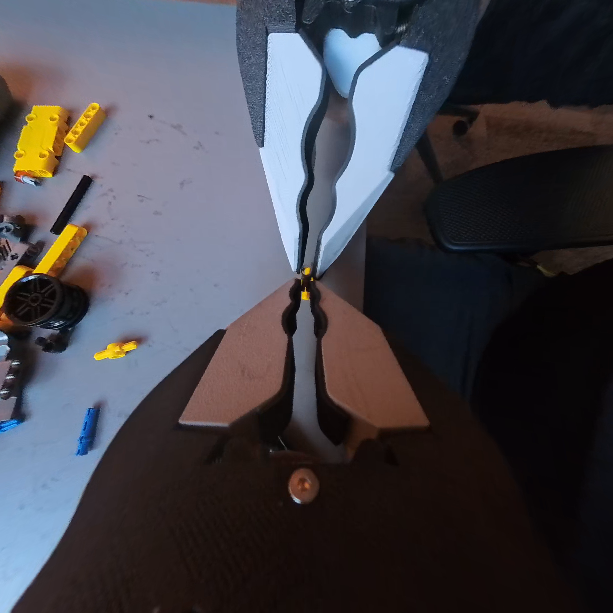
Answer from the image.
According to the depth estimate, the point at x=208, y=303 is 17 cm from the camera.
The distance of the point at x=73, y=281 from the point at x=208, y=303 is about 9 cm.
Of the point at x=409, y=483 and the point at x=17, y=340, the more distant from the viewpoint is the point at x=17, y=340.
